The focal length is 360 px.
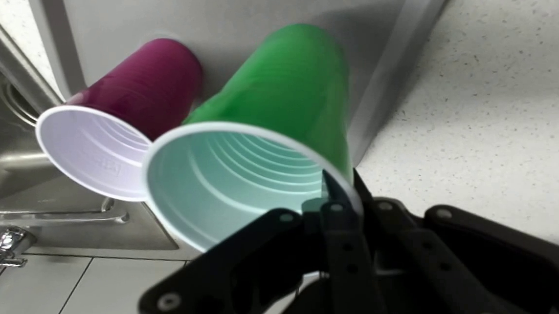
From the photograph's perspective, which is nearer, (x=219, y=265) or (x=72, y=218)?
(x=219, y=265)

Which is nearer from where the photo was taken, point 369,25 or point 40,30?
point 369,25

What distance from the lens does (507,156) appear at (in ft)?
1.102

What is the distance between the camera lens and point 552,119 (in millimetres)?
300

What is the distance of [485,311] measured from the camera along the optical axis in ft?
0.242

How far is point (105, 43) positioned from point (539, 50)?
0.351 m

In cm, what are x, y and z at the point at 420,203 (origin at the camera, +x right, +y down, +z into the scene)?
(15.9, 5.2, 40.4)

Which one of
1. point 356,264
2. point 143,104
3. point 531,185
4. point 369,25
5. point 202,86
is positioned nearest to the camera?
point 356,264

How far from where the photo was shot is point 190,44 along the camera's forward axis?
0.304m

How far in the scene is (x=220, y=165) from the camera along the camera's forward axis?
0.198 metres

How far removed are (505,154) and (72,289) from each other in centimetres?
69.2

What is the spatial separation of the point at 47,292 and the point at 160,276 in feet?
0.729

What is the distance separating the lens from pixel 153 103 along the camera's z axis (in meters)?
0.244

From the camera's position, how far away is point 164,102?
254 mm

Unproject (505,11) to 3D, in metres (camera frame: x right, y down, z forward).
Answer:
(0.155, -0.100, 0.246)

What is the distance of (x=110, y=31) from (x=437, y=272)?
32.0cm

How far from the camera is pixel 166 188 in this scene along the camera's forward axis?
165mm
